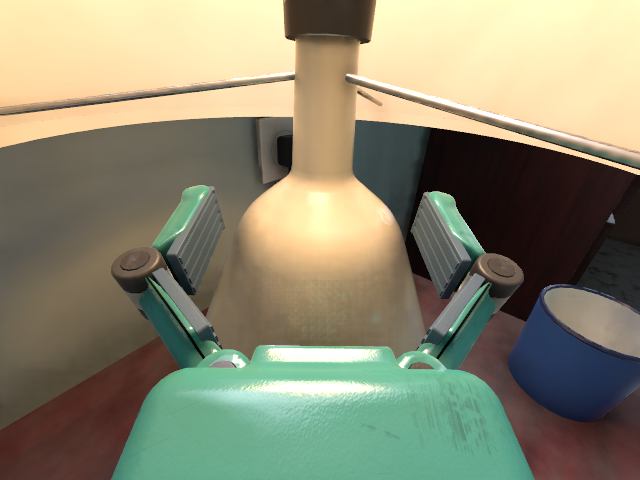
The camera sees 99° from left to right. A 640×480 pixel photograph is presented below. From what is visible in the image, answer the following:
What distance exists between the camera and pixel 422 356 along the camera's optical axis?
0.070 metres

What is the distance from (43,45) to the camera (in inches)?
4.70

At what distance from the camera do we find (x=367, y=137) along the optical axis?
0.566 metres

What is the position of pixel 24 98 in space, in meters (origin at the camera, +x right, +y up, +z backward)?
(-0.126, 0.060, -0.117)

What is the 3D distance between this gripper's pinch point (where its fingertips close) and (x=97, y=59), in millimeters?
139

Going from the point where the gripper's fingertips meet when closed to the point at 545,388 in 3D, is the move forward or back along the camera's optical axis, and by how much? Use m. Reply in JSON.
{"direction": "forward", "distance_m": 0.105}

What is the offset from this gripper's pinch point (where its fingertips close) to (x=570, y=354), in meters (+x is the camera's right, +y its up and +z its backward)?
(0.199, -0.106, -0.082)

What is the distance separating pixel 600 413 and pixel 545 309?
0.318ft

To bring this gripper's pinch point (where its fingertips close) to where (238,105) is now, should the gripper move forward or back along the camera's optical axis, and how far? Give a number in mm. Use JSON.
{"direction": "forward", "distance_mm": 78}

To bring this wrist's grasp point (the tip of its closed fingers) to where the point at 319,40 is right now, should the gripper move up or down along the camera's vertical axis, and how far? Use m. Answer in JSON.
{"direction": "up", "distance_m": 0.052}

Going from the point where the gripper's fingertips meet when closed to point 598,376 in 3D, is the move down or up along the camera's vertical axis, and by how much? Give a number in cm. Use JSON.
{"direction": "down", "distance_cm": 12.0}

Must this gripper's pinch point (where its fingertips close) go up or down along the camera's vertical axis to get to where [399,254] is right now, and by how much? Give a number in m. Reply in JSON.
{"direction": "down", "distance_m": 0.022}

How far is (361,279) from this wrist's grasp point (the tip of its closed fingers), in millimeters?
44

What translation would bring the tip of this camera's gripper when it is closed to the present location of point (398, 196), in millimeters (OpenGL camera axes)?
(234, 114, -681)

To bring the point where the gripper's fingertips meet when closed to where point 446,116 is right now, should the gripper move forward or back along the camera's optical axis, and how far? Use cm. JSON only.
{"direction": "forward", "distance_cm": 6.4}

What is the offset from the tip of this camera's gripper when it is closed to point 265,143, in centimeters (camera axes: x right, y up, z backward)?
(-7.1, 11.0, -22.2)

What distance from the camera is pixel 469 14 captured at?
0.165 metres

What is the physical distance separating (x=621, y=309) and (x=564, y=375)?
8.6cm

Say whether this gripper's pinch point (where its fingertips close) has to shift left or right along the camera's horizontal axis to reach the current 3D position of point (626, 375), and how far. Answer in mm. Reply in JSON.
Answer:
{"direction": "right", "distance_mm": 225}

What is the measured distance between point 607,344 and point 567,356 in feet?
0.262
